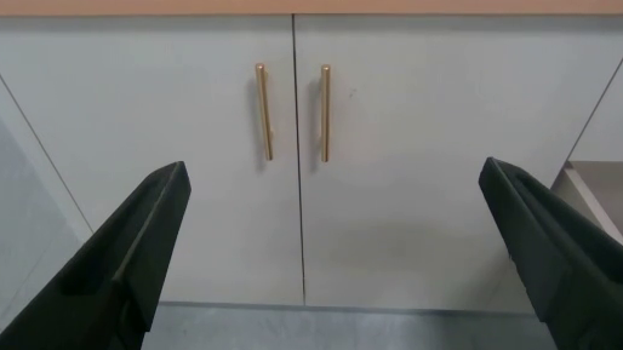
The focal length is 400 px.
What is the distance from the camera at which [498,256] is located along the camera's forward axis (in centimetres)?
78.4

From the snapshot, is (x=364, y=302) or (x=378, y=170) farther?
(x=364, y=302)

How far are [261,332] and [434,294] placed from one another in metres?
0.45

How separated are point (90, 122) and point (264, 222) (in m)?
0.33

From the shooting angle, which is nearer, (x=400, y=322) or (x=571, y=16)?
(x=571, y=16)

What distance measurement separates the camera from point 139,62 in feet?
1.67

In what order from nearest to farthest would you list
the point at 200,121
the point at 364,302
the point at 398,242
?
the point at 200,121, the point at 398,242, the point at 364,302

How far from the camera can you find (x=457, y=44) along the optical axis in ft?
1.60

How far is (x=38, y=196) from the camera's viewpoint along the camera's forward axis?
65.0 cm

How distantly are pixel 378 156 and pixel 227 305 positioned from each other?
66.8 cm

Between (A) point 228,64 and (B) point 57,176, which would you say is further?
(B) point 57,176

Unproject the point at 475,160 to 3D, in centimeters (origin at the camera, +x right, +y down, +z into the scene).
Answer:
(25.5, -2.2, 61.6)

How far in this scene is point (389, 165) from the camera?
0.63 metres

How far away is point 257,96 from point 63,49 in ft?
0.82

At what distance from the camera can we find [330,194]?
674 mm

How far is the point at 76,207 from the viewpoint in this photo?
27.36 inches

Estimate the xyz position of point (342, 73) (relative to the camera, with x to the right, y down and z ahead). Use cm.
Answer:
(4.0, -13.2, 51.9)

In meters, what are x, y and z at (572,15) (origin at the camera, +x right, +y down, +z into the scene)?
(0.300, -0.184, 0.459)

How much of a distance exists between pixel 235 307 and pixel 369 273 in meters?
0.41

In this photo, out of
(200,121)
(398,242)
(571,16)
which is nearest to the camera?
(571,16)

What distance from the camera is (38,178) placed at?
2.121 feet

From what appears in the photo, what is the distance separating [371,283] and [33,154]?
2.235ft

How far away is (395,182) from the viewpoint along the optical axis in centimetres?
65.3
